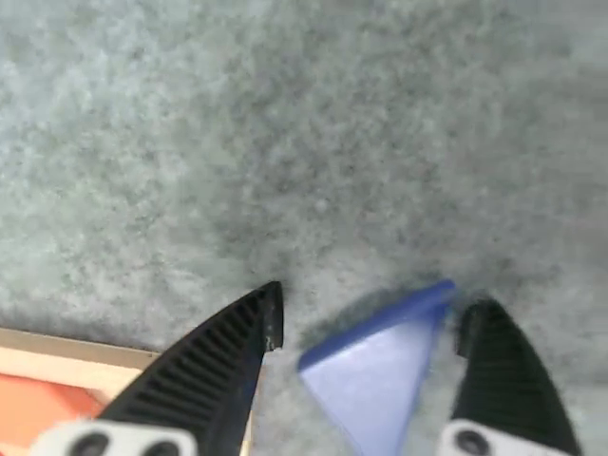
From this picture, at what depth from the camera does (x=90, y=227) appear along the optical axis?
0.426ft

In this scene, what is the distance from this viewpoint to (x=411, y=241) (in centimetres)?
11.4

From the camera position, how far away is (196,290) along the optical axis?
130 mm

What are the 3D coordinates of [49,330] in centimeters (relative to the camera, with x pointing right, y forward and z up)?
(-8.3, 14.5, -3.6)

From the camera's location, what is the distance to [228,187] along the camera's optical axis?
0.388ft

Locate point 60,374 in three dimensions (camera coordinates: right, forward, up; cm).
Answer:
(-7.3, 13.2, -4.6)

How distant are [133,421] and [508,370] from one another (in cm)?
7.5

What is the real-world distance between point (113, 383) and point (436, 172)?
11.0 cm

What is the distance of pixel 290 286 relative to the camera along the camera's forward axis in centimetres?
12.4

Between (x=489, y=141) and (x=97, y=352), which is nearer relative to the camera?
(x=489, y=141)

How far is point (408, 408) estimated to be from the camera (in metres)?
0.12

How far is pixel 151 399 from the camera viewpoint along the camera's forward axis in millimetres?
83

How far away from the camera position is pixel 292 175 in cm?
11.4

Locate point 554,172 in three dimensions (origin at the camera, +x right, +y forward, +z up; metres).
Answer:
(0.060, 0.103, 0.012)

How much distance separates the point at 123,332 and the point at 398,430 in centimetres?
8.9

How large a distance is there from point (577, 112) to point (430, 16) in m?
0.04

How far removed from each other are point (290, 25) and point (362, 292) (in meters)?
0.07

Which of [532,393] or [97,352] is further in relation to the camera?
[97,352]

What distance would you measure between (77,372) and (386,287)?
95 millimetres

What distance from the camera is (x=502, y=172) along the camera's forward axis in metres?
0.10

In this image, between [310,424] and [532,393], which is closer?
[532,393]
